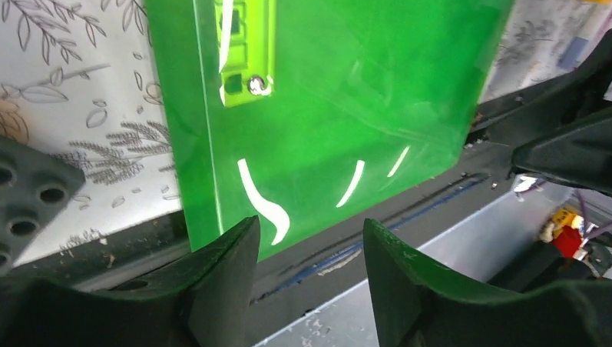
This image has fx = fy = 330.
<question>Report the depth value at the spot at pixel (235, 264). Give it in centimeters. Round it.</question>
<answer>10 centimeters from the camera.</answer>
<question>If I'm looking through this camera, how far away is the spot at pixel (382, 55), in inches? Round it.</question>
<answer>Depth: 8 inches.</answer>
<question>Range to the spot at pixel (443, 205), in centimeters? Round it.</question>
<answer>I'd say 34 centimeters.</answer>
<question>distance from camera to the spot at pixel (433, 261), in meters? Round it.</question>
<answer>Somewhere near 0.09 meters.</answer>
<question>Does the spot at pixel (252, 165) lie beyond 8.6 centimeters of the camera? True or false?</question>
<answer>True</answer>
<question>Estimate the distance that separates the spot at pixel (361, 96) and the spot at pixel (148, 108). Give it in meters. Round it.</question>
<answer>Around 0.12 meters, point to point.</answer>
